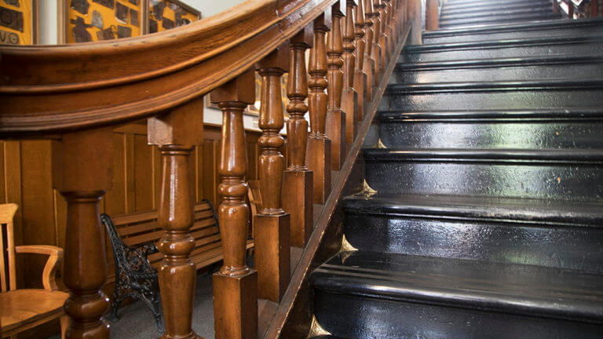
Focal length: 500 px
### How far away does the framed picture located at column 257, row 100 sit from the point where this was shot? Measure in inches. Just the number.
182.0

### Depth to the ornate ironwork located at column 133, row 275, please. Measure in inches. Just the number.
112.7

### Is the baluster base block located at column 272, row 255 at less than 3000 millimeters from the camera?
Yes.

